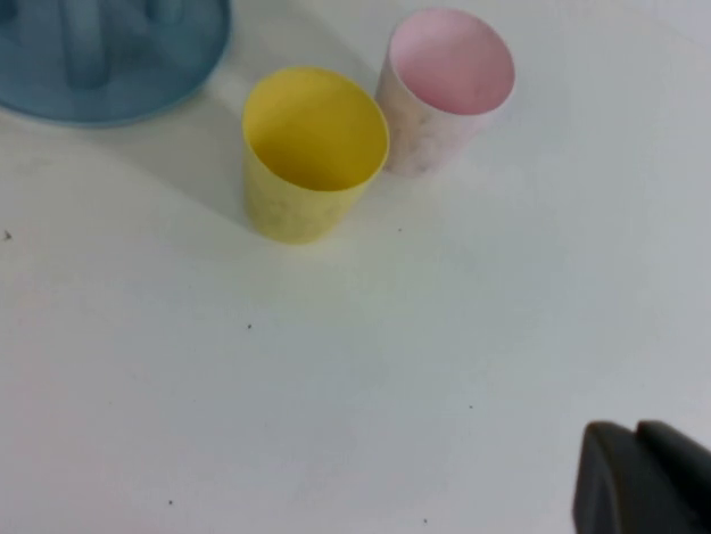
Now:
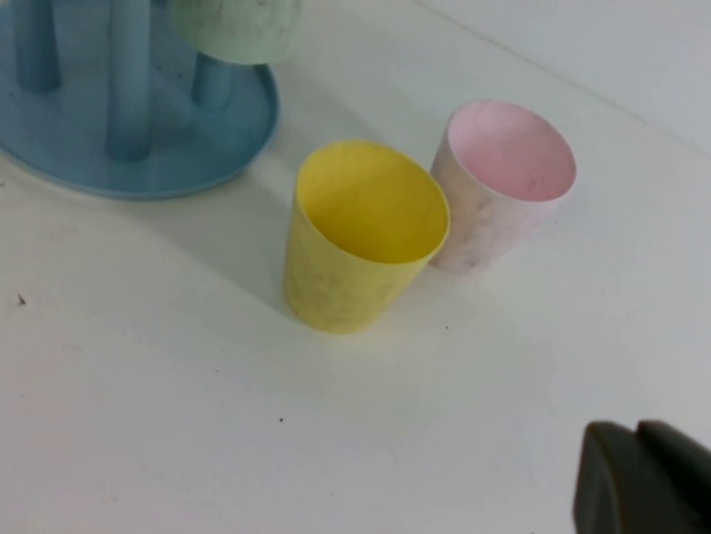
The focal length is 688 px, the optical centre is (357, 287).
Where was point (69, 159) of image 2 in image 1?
[34, 91]
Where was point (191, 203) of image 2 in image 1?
[154, 126]
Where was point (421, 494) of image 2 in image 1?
[375, 382]
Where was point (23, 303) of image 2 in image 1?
[9, 237]
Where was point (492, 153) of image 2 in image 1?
[439, 58]
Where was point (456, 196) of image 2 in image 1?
[399, 112]
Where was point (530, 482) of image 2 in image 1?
[472, 365]
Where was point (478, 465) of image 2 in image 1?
[426, 353]
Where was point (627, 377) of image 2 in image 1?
[568, 265]
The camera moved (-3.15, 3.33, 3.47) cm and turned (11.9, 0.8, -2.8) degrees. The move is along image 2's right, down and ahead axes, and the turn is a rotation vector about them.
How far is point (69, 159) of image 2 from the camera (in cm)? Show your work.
Match in image 1: (34, 91)
Lens distortion: small
With the camera's turn undone = (34, 91) rotated by (-11.9, -0.8, 2.8) degrees = (41, 223)
Shift in y = 223 - 159 = 64 px
Pixels from centre = 223 - 287 = -64 px
Depth = (focal length * move down - pixels from centre * move ahead) / shift = (688 * 3.33 - (-64) * 3.47) / 64 = (2291.04 - (-222.08)) / 64 = 2513.12 / 64 = 39.3 cm
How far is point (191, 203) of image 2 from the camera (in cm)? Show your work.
Match in image 1: (154, 126)
Lens distortion: small
With the camera's turn undone = (154, 126) rotated by (-11.9, -0.8, 2.8) degrees = (154, 262)
Shift in y = 262 - 203 = 59 px
Pixels from centre = 262 - 287 = -25 px
Depth = (focal length * move down - pixels from centre * move ahead) / shift = (688 * 3.33 - (-25) * 3.47) / 59 = (2291.04 - (-86.75)) / 59 = 2377.79 / 59 = 40.3 cm
